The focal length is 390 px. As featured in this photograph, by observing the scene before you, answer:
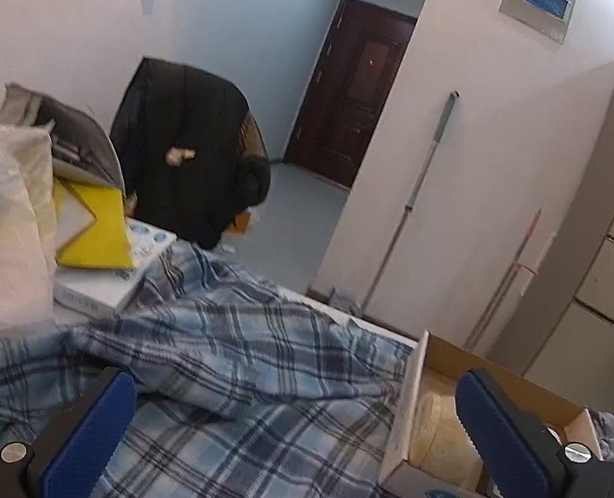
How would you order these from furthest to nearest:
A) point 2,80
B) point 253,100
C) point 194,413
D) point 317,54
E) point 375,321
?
point 317,54 → point 253,100 → point 375,321 → point 2,80 → point 194,413

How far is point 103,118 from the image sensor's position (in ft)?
5.44

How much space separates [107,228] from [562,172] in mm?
1689

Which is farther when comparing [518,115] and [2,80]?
[518,115]

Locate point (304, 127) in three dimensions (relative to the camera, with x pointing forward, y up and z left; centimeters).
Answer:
(426.0, 139.0, 2.4)

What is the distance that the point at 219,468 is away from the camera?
0.707 ft

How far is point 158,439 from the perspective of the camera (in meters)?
0.22

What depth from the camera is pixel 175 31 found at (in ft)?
5.97

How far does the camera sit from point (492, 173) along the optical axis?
148.8 centimetres

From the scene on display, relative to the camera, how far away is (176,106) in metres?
1.26

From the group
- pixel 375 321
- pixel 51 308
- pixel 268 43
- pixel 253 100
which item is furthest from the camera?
pixel 253 100

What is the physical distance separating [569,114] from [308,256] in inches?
65.83

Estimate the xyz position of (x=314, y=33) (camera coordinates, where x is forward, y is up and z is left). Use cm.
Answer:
(360.0, 226.5, -9.1)

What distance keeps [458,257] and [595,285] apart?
0.67 meters

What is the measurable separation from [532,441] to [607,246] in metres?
1.33

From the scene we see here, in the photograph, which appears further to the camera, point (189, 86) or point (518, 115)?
point (518, 115)

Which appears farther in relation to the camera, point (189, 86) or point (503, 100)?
point (503, 100)

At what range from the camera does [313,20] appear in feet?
11.21

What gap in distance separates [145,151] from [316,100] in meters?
3.20

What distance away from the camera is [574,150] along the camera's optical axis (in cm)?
133.7

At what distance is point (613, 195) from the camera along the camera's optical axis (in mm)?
1028

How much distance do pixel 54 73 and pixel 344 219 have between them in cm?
145.7

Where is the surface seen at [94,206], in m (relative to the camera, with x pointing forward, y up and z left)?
(0.385, 0.049, 0.238)
